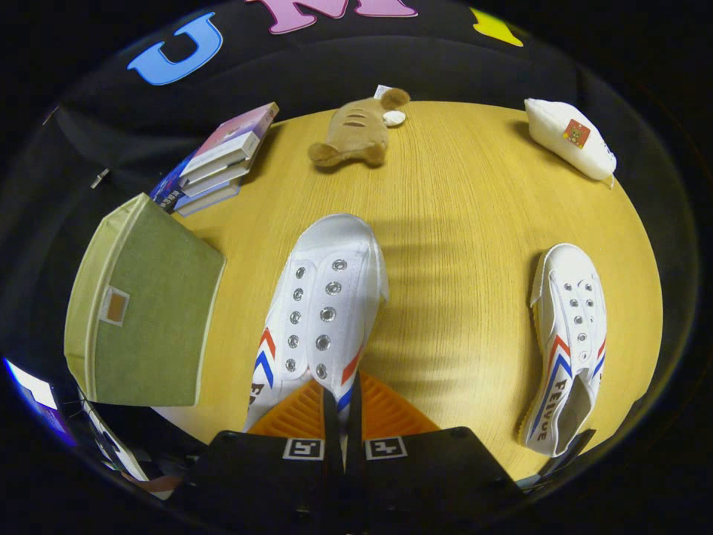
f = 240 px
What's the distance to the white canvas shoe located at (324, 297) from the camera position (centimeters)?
14.0
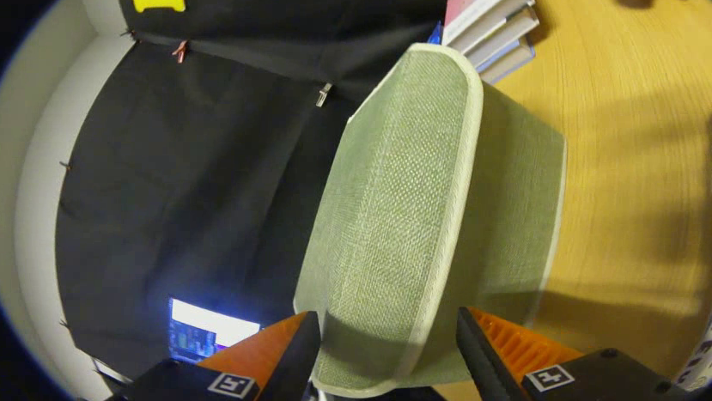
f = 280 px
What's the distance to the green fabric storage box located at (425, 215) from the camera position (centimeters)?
13.9
